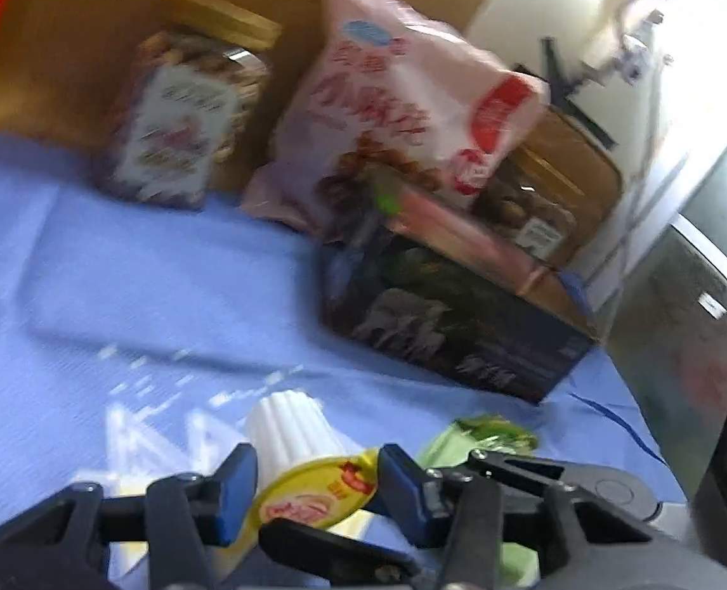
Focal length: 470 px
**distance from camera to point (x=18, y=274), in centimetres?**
18.2

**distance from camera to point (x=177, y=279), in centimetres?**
25.6

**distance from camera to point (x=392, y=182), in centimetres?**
35.2

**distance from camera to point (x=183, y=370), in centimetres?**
20.1

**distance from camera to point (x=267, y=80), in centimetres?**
37.5

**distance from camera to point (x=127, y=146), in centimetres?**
27.9

